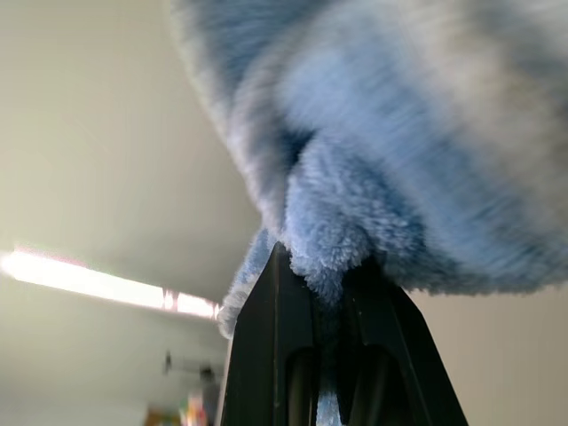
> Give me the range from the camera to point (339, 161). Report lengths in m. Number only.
0.066
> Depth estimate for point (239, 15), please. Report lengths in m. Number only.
0.083
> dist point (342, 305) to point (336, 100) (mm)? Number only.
39
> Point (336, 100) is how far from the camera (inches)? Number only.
2.6
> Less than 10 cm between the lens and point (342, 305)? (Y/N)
Y
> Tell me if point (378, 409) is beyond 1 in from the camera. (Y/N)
Y
